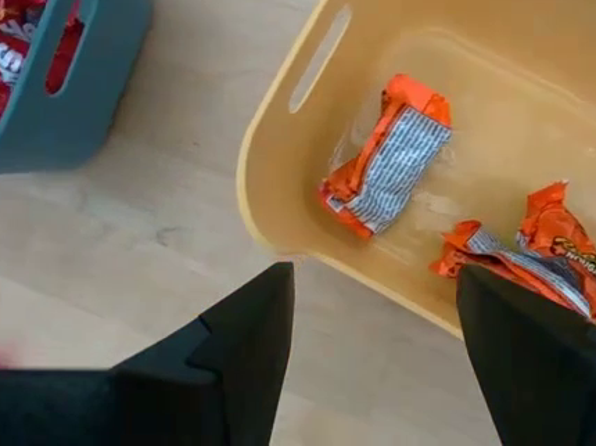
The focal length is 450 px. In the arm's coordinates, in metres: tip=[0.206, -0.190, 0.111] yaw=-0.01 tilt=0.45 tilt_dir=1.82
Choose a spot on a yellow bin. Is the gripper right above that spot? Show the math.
Yellow bin: at (293, 128)
Going straight down, the gripper lands at: (386, 254)
Offset right in the image ≈ -0.037 m
Offset up in the image ≈ 0.053 m
Image right, in the arm's axes = (cos(yaw), sin(yaw)) = (cos(-0.01), sin(-0.01)) = (1.000, -0.010)
Image up, in the arm's axes = (-sin(yaw), cos(yaw)) = (0.010, 1.000)
Move = offset right * image right + offset up * image up = -0.037 * (1.000, -0.010) + 0.053 * (0.010, 1.000) = (-0.036, 0.053) m
Target = tip + move = (0.206, -0.190) + (-0.036, 0.053) = (0.170, -0.137) m
Length of the move = sqrt((-0.036)^2 + 0.053^2) = 0.064 m
Lined up (within 0.02 m)? 0.064 >= 0.02, so no
